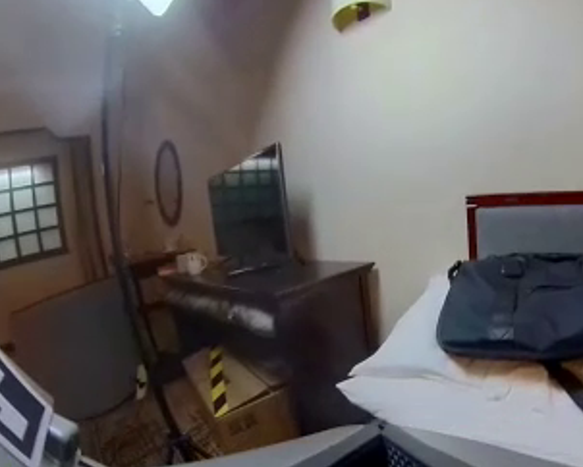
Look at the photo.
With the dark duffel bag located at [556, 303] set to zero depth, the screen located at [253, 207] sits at 36.4 in.
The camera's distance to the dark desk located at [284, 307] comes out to 33.2 in.
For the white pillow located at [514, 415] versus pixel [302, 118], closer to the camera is the white pillow located at [514, 415].
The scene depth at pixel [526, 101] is 23.4 in.
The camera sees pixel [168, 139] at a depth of 109.4 in.
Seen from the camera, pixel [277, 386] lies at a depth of 37.8 in.
